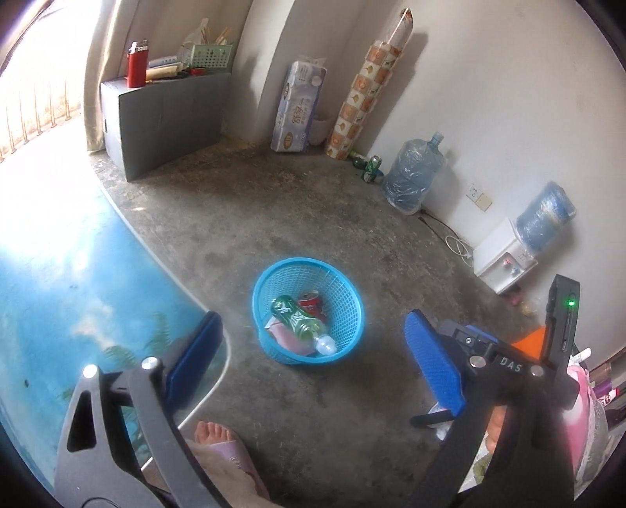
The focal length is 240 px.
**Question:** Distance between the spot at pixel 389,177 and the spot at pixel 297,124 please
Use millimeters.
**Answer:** 602 mm

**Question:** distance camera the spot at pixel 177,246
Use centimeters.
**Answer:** 71.5 cm

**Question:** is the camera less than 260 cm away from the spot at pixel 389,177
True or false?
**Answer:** True

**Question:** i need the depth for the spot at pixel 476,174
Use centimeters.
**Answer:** 117.8 cm

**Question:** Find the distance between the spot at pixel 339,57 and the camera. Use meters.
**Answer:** 1.153 m

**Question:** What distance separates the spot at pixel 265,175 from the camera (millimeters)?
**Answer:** 1097 mm

